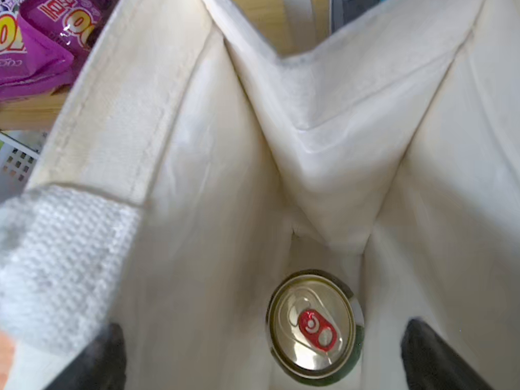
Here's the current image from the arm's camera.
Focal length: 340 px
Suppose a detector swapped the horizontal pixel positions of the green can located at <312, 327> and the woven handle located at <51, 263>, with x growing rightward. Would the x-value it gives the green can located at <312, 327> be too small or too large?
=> Too small
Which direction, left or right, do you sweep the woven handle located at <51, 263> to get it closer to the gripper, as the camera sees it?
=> Right
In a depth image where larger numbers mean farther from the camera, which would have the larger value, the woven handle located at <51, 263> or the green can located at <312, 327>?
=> The green can
